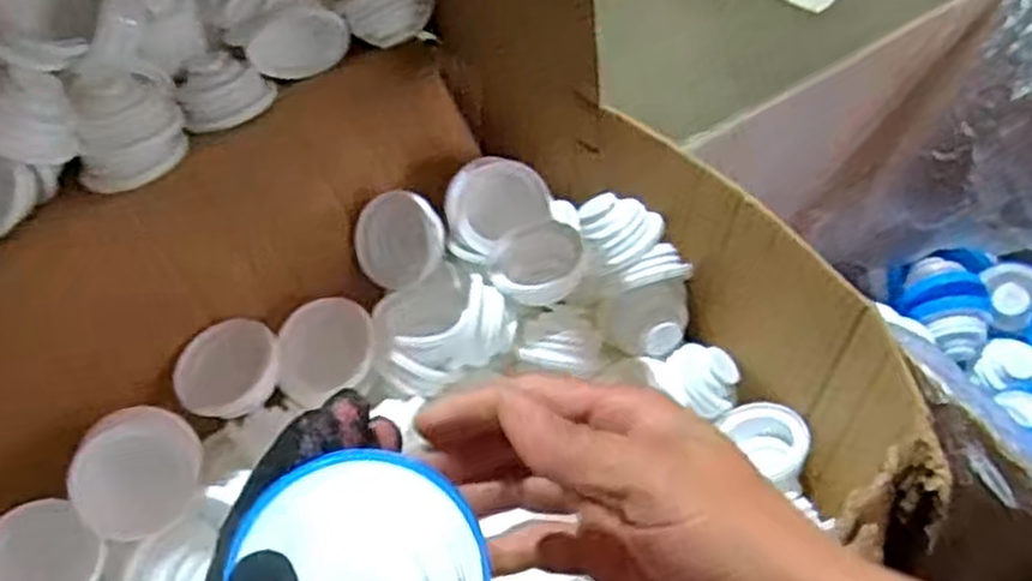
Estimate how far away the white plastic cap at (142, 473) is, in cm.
57.1
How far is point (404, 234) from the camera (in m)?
0.670
